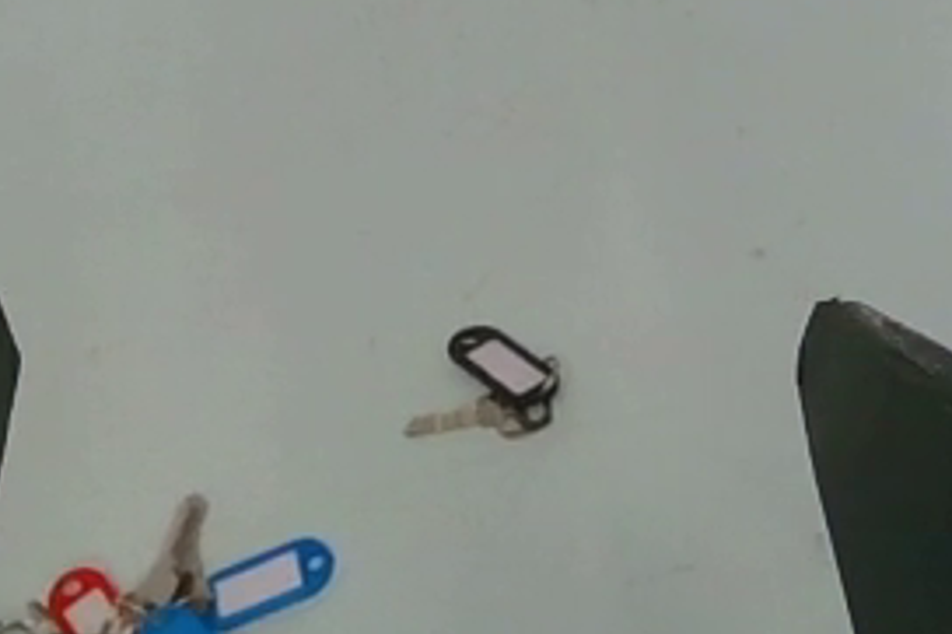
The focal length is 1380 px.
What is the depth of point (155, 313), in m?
0.552
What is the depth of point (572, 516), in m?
0.445
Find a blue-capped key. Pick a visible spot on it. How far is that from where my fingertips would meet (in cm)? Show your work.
Where the fingertips would meet: at (403, 331), depth ≈ 14.9 cm
Blue-capped key: at (285, 572), depth ≈ 46.1 cm
Ahead = object depth − fingertip depth = 46.1 − 14.9 = 31.2 cm
Right of the fingertips ≈ -4.2 cm
Down from the fingertips ≈ 11.7 cm
Total distance = √(ahead² + right² + down²) = √(31.2² + (-4.2)² + 11.7²) = 33.6 cm
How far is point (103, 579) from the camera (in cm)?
48.0
